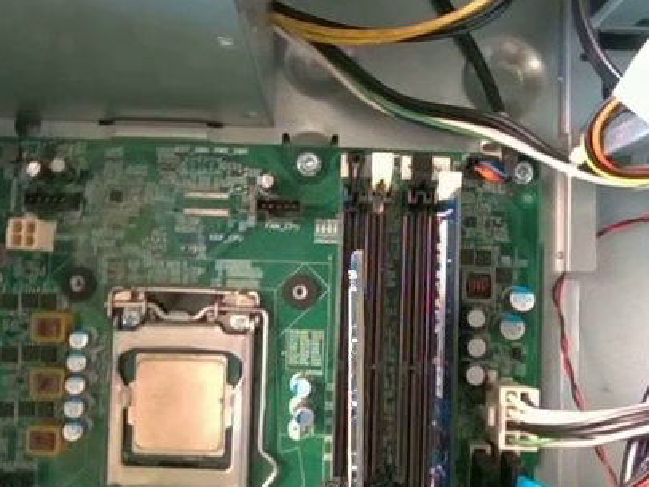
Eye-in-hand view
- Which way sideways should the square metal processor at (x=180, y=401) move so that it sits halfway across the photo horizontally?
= right
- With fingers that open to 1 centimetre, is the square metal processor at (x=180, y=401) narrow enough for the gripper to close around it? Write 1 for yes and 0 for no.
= 0
